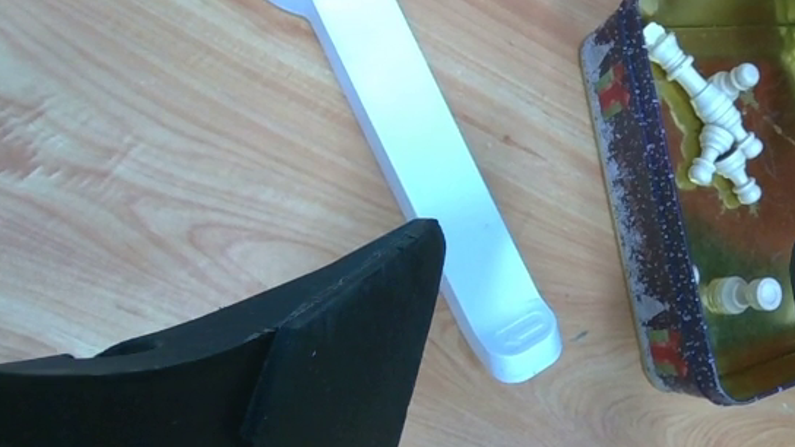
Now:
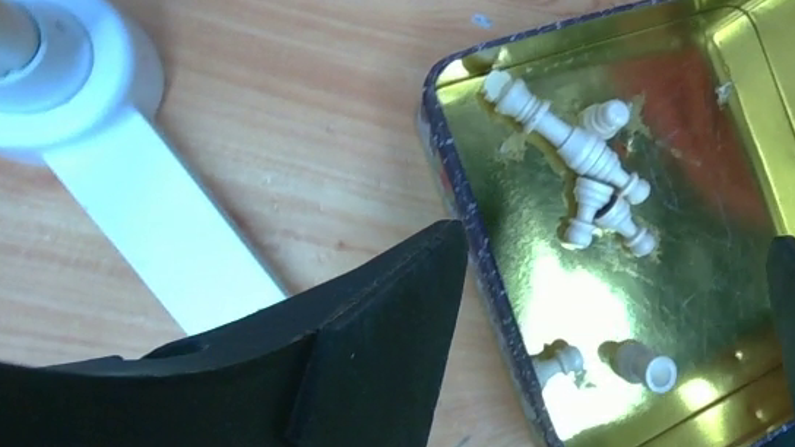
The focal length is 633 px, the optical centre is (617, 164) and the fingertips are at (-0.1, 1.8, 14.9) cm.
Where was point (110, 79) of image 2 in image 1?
out of view
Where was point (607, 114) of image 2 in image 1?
[740, 74]
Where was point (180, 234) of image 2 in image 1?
[403, 85]
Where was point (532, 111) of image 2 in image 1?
[678, 62]
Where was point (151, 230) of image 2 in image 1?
[381, 76]
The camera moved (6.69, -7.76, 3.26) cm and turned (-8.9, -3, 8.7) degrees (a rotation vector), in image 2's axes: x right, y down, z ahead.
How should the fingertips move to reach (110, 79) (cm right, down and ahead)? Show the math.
In image 1: out of view, so can't triangulate
Estimated depth ≈ 19.5 cm
Right of the camera ≈ -15.9 cm
Down from the camera ≈ -2.6 cm
From the fingertips = (right, down, depth) − fingertips = (-15.9, -2.6, 19.5) − (-0.1, 1.8, 14.9) = (-15.8, -4.4, 4.6) cm
Between the fingers? no
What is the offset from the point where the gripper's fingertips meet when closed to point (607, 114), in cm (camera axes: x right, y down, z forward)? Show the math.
In image 1: (740, 74)
Lens distortion: small
Without the rotation = (740, 74) rotated by (8.9, 3, -8.7) degrees = (757, -52)
Disparity in y = -52 − 114 = -166 px
Pixels from centre = -52 − 164 = -216 px
Depth = (focal length × move down − pixels from centre × move ahead) ÷ disparity = (633 × (-7.76) − (-216) × 3.26) ÷ (-166) = (-4912.08 − (-704.16)) ÷ (-166) = -4207.92 ÷ (-166) = 25.3 cm
Right of the camera = (x − centre x) × depth ÷ focal length = (607 − 617) × 25.3 ÷ 633 = -0.4 cm
Down from the camera = (y − centre y) × depth ÷ focal length = (114 − 164) × 25.3 ÷ 633 = -2.0 cm
From the fingertips = (right, down, depth) − fingertips = (-0.4, -2.0, 25.3) − (-0.1, 1.8, 14.9) = (-0.3, -3.8, 10.4) cm
Between the fingers? no
